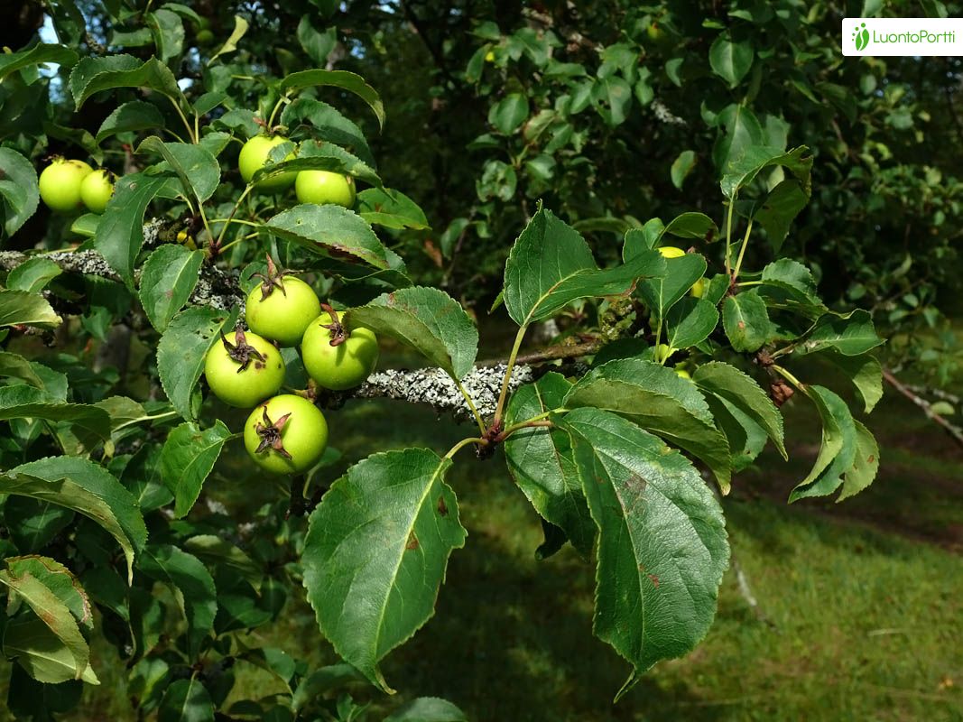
Operator: Give me the width of the cluster of green apples at (263, 371), please.
Robot: 2.7 in wide.
Operator: The lichen-covered branch at (439, 389) or the large oval leaf at (647, 541): which one is nearer the camera?
Robot: Pretty sure it's the large oval leaf.
Operator: For my lab report, what is the width of the lichen-covered branch at (439, 389)?
Robot: It measures about 0.6 in.
Operator: In this picture, how far from the camera is the cluster of green apples at (263, 371)?
Robot: 17.1 in.
Operator: Okay, and how long is the small unripe apple at (325, 188)?
Robot: It measures roughly 0.9 in.
